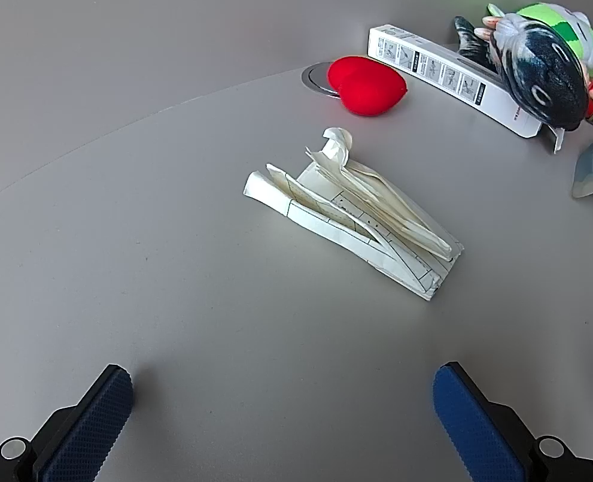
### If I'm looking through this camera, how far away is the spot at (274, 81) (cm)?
The spot at (274, 81) sits about 23.9 cm away.

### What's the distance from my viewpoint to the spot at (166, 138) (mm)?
It's roughly 195 mm from the lens.

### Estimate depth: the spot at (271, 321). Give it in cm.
Looks like 12.6 cm.

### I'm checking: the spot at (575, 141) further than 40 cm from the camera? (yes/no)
No.

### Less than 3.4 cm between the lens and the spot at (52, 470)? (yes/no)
No.

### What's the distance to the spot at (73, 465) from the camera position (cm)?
Looks like 6.3 cm.

